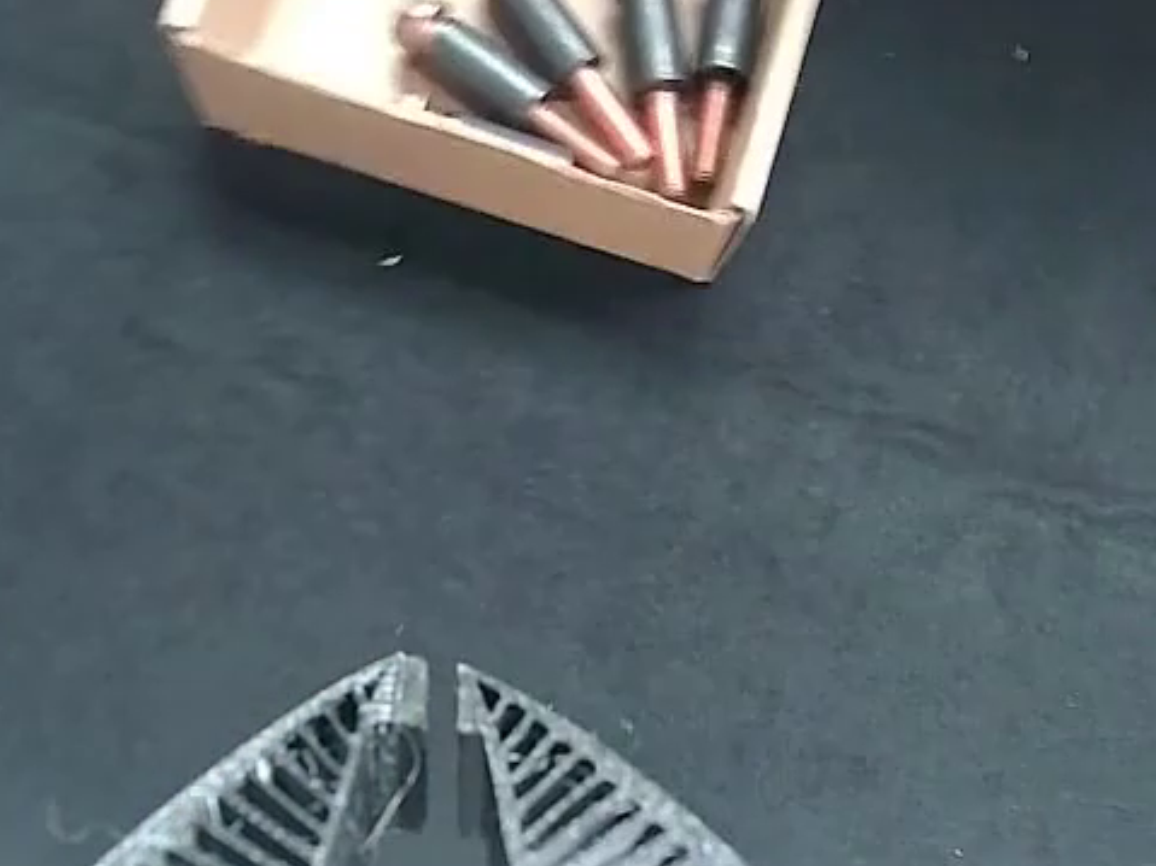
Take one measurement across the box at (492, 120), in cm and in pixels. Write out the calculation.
Physical size: about 16.0 cm
Opposite edges: (203, 120), (785, 120)
Apparent size = 785 - 203 = 582 px
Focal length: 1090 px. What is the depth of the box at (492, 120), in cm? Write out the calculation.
Depth = focal length * physical size / apparent size = 1090 * 16.0 / 582 = 30.0 cm
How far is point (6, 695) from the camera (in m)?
0.293
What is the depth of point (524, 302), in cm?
32.7
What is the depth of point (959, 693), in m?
0.304
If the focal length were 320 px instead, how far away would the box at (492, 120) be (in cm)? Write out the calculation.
Depth = focal length * physical size / apparent size = 320 * 16.0 / 582 = 8.8 cm
